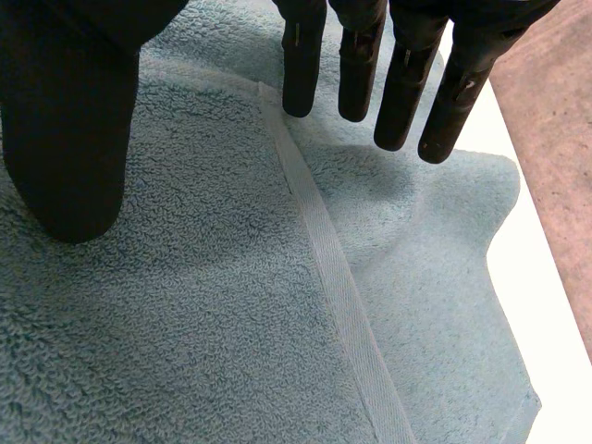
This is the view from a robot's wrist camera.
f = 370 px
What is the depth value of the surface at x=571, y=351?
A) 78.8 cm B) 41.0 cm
B)

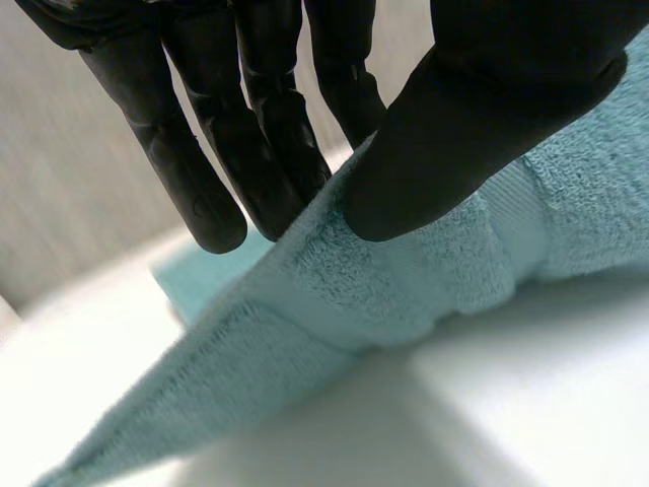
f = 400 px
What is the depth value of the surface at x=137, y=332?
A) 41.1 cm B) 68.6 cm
A)

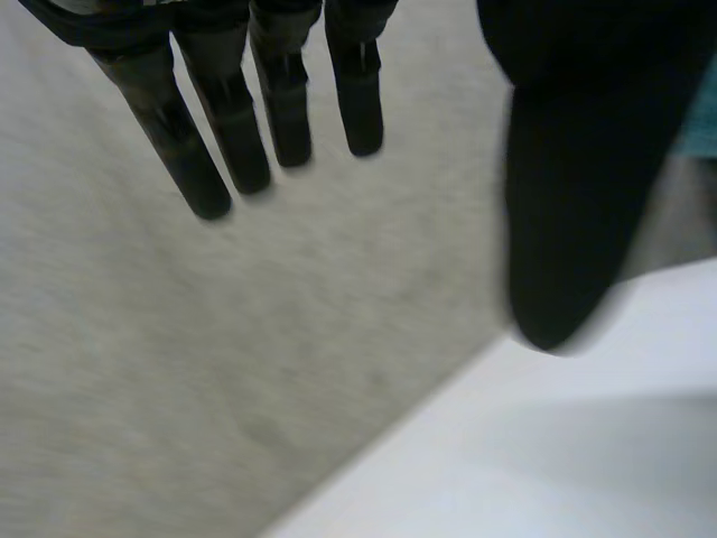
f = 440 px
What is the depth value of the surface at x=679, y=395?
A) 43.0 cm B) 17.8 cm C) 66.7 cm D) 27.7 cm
A)

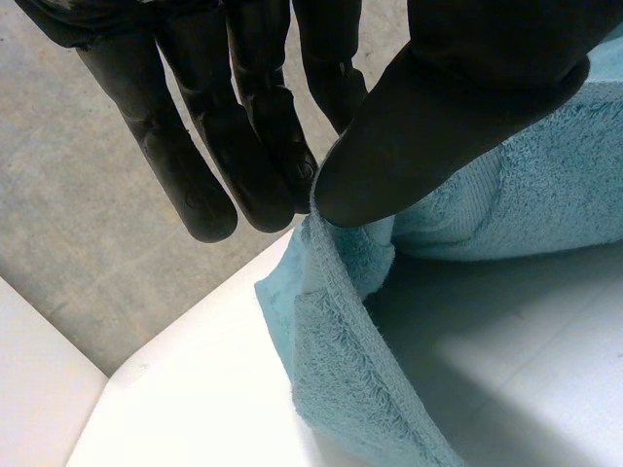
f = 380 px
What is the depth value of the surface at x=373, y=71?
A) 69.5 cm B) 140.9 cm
A)

